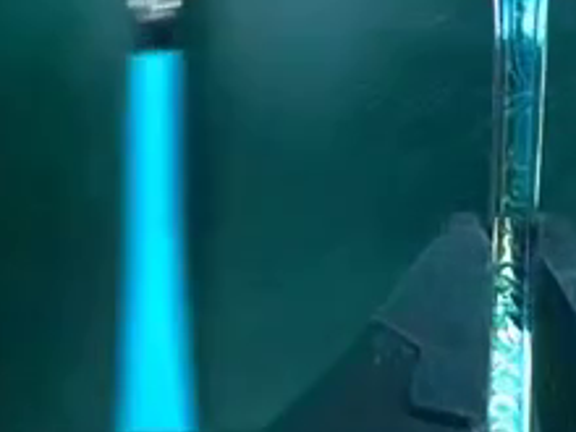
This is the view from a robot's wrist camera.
1. Let me know the depth of the spot at pixel x=281, y=360. (Unit: cm)
13.5 cm
2. Let me know the depth of the spot at pixel x=250, y=346. (Unit: cm)
13.5 cm
3. Let me know the depth of the spot at pixel x=540, y=171. (Unit: cm)
11.7 cm
4. Let me know the depth of the spot at pixel x=108, y=11. (Unit: cm)
12.4 cm
5. Let me know the depth of the spot at pixel x=270, y=179. (Unit: cm)
12.6 cm
6. Let me know the depth of the spot at pixel x=548, y=236. (Unit: cm)
9.3 cm
